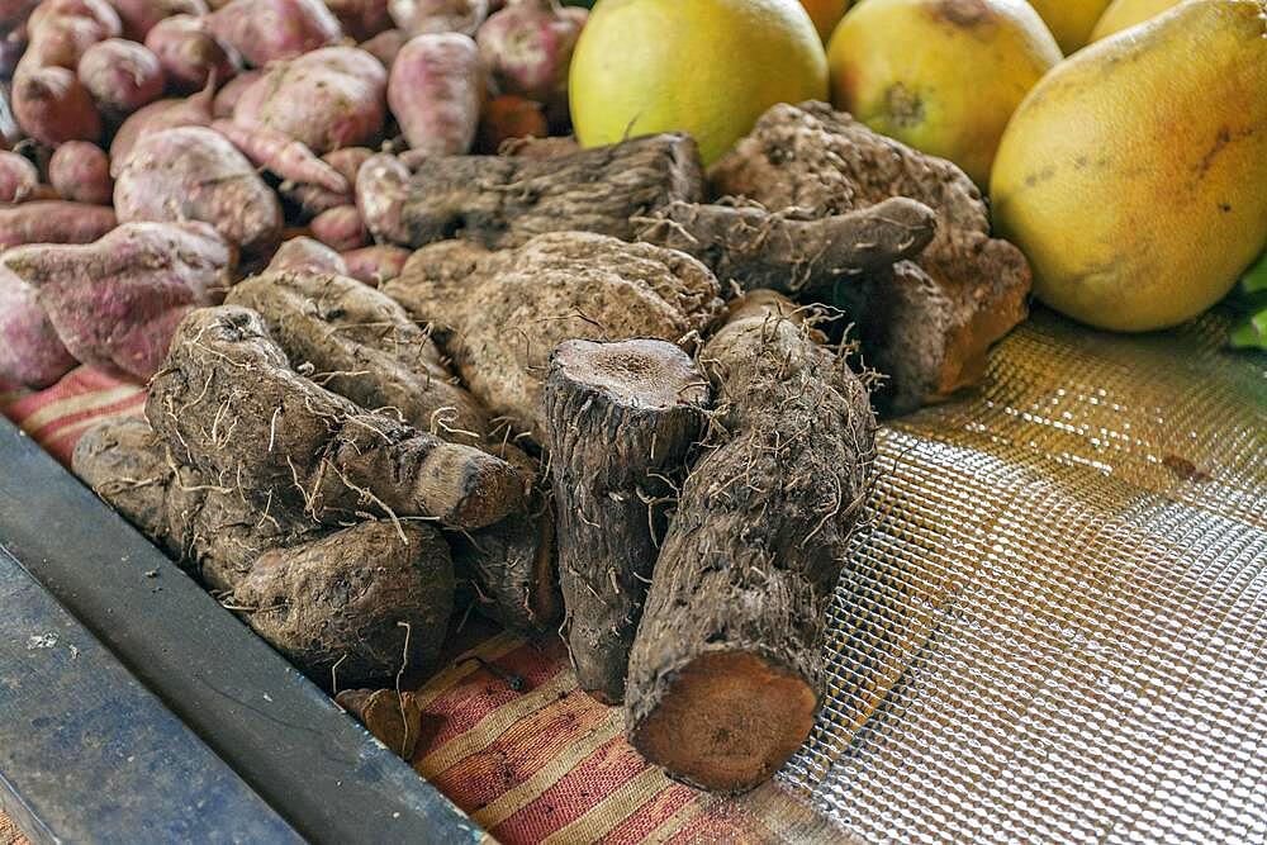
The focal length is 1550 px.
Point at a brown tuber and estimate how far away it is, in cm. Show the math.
Pixel: (750, 558)
Opposite edges: (701, 786), (792, 307)
Apparent size = sqrt((792 - 701)^2 + (786 - 307)^2) = 488 px
Actual size ≈ 19.0 cm
Distance = focal length * actual size / apparent size = 1550 * 19.0 / 488 = 60.3 cm
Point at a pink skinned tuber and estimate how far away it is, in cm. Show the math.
Pixel: (199, 188)
Opposite edges: (127, 160), (281, 221)
Apparent size = sqrt((281 - 127)^2 + (221 - 160)^2) = 166 px
Actual size ≈ 10.2 cm
Distance = focal length * actual size / apparent size = 1550 * 10.2 / 166 = 95.2 cm
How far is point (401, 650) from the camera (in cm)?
67.4
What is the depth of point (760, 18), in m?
0.941
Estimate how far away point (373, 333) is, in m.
0.767
